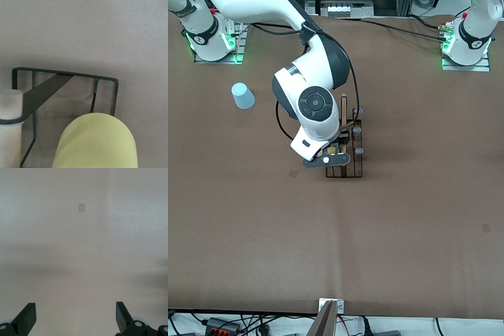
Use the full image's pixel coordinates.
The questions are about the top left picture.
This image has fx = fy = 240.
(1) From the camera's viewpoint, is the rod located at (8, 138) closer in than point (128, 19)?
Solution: yes
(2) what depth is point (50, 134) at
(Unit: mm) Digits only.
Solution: 317
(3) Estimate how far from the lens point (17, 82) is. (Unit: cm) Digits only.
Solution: 30.8
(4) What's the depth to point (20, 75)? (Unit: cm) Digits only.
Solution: 30.7
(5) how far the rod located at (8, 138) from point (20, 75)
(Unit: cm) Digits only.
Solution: 18.7
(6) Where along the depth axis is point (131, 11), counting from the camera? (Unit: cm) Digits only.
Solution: 27.7
